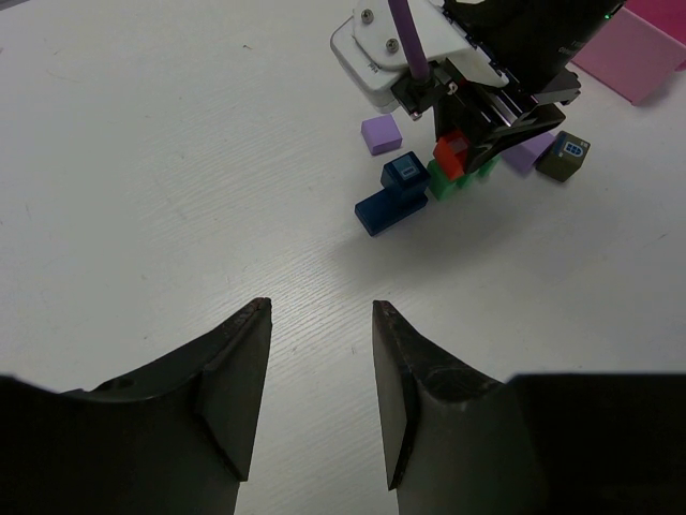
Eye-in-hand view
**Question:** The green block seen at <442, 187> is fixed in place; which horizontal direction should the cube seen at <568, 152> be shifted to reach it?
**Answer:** left

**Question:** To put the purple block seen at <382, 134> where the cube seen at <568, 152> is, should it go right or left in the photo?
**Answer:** right

